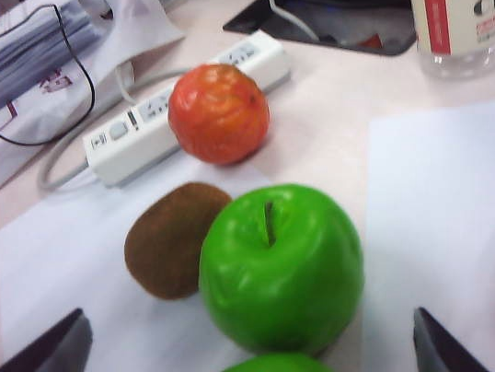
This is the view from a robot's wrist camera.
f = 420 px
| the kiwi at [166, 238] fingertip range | 0.146 metres |
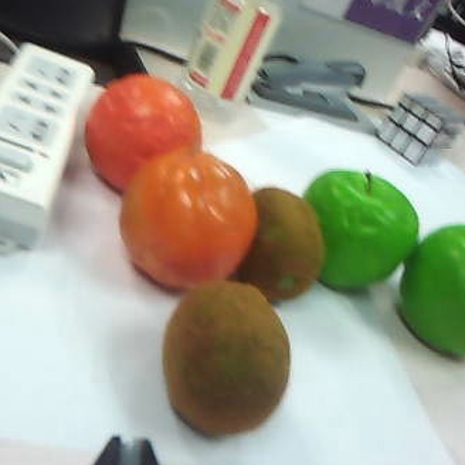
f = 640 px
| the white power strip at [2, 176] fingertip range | 0.257 metres |
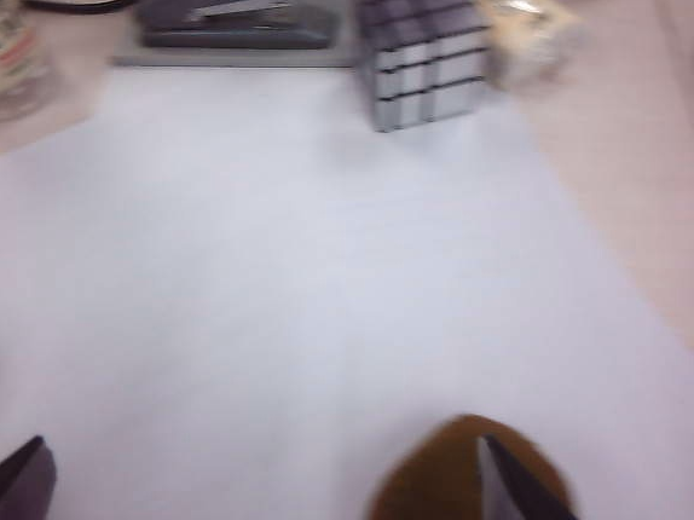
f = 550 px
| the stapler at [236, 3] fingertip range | 0.313 metres |
